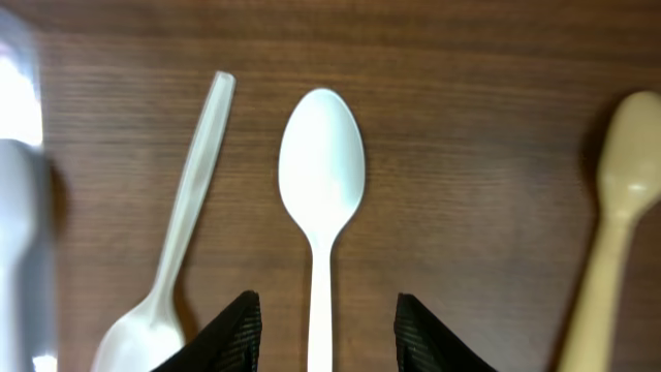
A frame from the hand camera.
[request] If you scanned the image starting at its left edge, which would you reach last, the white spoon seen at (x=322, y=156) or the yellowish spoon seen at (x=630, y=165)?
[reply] The yellowish spoon
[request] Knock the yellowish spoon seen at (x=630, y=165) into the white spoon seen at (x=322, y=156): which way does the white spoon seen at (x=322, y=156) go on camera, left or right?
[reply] Left
